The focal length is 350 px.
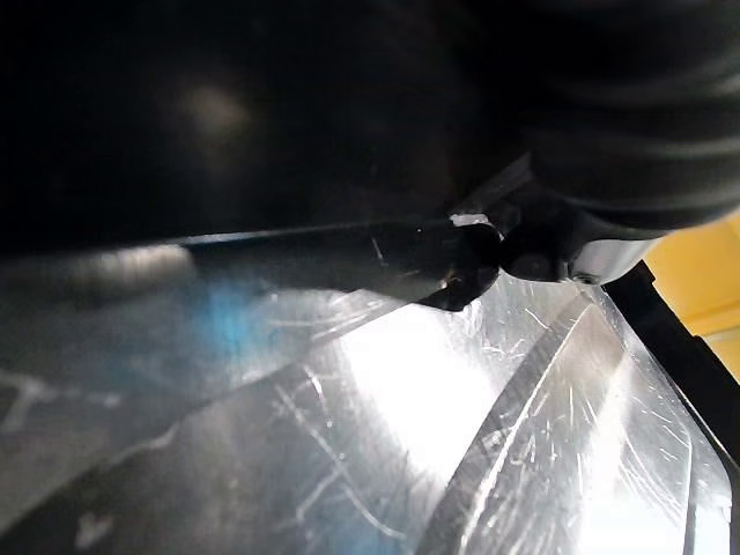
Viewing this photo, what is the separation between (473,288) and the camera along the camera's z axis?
0.130 metres

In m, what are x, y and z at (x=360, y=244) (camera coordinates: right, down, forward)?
(-0.006, -0.012, 0.097)

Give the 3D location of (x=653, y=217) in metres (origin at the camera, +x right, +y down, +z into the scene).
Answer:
(0.057, -0.015, 0.074)

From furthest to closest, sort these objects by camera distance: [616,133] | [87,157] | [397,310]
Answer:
[397,310] → [616,133] → [87,157]

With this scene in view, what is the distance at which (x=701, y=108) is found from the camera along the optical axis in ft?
0.175

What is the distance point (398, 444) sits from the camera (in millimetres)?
76

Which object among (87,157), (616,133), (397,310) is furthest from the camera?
(397,310)

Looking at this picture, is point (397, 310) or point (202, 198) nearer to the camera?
point (202, 198)

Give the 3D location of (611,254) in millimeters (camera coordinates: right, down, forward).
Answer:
(61, -9, 95)

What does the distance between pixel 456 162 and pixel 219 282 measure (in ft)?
0.183

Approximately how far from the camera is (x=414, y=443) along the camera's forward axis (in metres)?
0.080

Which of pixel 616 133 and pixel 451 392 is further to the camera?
pixel 451 392

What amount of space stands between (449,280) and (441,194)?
0.036 meters

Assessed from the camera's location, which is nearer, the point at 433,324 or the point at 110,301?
the point at 110,301

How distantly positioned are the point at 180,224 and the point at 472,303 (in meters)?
0.117

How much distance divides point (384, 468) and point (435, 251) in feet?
0.226

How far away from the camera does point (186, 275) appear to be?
61mm

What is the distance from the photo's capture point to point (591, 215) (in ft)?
0.294

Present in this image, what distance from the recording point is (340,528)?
0.061 meters

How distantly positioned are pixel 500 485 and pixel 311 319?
0.088 m

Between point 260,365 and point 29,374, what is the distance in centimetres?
3.0

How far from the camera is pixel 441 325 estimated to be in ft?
0.421

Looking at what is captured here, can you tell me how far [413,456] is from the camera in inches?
3.05
